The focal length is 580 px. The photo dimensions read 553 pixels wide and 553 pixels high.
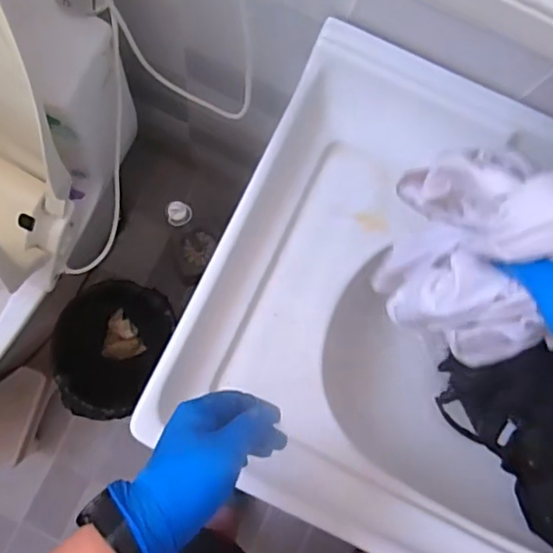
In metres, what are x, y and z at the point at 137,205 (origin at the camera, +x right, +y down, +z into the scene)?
(-0.366, -0.187, 1.504)

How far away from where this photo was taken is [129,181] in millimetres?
1489

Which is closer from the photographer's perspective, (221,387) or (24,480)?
(221,387)

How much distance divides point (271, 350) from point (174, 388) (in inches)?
4.64

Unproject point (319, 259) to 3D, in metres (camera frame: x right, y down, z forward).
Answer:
(0.048, -0.019, 0.671)

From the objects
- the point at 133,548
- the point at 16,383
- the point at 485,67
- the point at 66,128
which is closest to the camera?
the point at 133,548

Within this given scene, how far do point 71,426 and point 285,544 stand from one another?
59.3cm

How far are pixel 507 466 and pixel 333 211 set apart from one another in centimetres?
41.3

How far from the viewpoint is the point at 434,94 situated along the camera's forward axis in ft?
2.129

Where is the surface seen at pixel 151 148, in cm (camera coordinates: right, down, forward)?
(-32.4, -33.1, 148.2)

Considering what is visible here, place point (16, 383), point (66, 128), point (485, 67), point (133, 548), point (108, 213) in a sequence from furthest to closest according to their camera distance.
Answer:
point (16, 383), point (108, 213), point (66, 128), point (485, 67), point (133, 548)

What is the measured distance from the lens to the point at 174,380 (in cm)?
60.5

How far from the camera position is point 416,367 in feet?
2.656

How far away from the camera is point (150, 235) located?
1546mm

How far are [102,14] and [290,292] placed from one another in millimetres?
436

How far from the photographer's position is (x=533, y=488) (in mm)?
741

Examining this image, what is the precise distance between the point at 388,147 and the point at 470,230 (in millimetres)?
214

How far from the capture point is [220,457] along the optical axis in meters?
0.437

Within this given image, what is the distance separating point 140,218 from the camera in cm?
152.1

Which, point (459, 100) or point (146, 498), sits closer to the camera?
point (146, 498)

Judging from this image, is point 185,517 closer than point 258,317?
Yes

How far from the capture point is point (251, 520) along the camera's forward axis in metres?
1.432

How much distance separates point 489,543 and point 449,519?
0.043m
